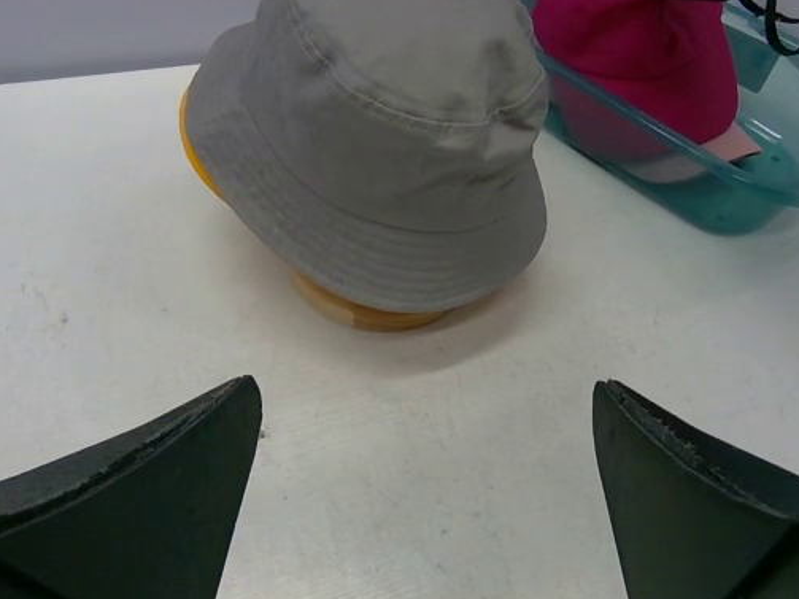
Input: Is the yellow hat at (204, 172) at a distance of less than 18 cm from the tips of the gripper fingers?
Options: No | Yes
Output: No
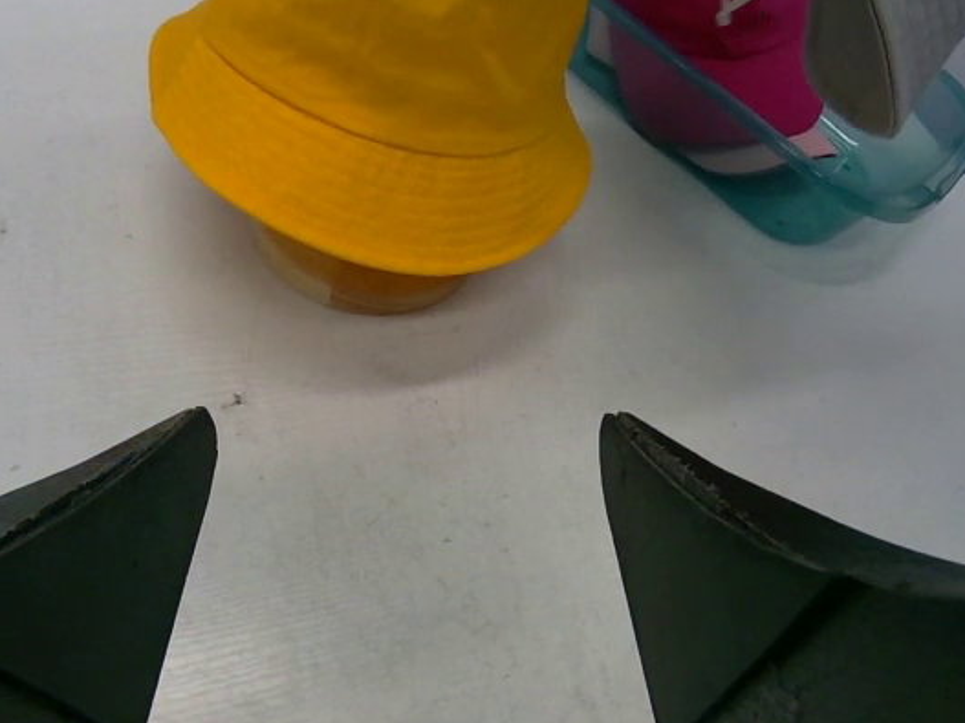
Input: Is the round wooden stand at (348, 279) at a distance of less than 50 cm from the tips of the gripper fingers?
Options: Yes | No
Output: Yes
